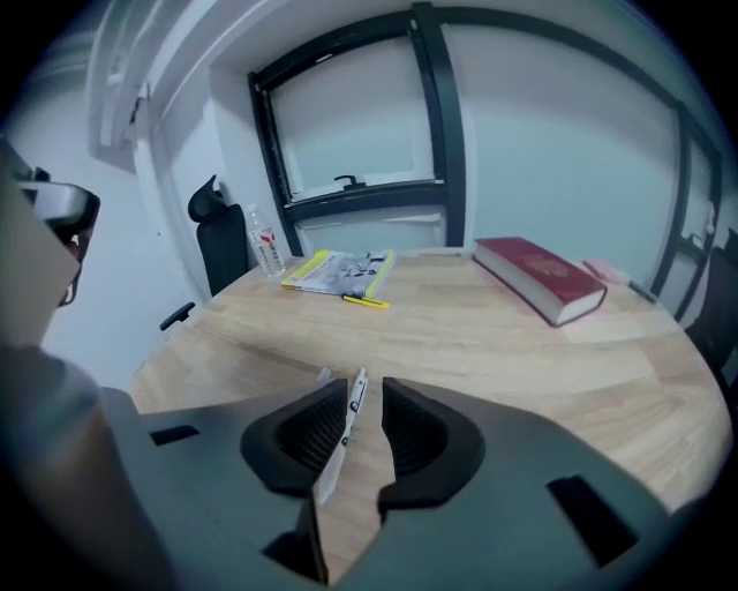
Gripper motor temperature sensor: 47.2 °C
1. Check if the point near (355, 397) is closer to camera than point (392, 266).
Yes
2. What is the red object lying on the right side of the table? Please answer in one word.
Book
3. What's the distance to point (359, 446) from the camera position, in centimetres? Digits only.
13.5
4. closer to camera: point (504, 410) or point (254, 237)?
point (504, 410)
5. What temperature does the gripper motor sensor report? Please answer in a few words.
47.2 °C
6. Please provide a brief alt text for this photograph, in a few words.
Gripper above a wooden table with various items
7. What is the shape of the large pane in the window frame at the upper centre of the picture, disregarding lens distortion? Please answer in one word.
Rectangular
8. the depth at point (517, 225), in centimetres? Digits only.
64.9
